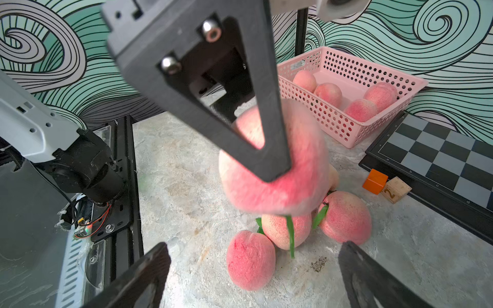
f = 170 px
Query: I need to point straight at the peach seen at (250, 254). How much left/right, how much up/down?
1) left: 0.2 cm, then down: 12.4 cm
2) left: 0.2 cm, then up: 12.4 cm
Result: 1
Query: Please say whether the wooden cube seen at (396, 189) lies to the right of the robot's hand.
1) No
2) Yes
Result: 2
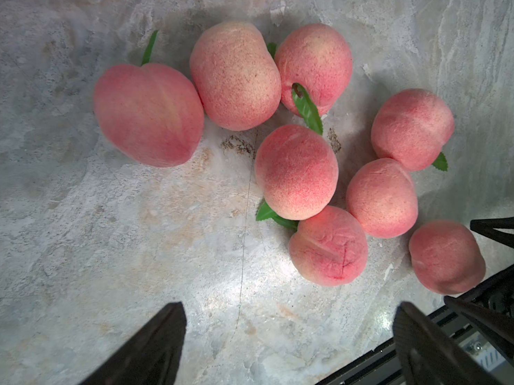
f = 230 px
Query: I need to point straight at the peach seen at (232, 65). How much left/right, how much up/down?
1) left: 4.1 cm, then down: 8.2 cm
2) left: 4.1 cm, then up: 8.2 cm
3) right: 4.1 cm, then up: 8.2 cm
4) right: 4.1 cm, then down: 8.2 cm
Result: 2
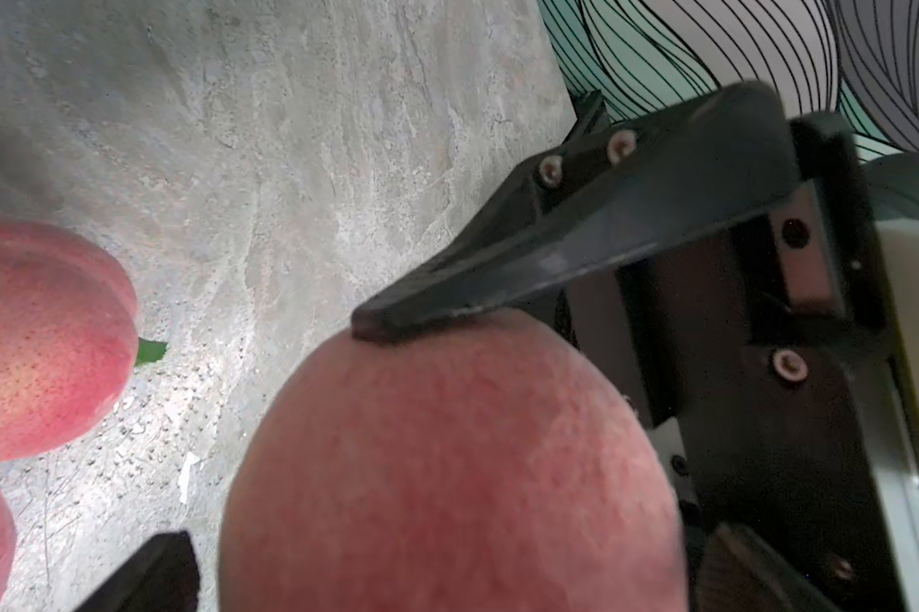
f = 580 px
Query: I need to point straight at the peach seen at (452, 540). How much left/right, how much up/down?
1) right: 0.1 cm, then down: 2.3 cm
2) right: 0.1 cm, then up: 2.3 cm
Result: 2
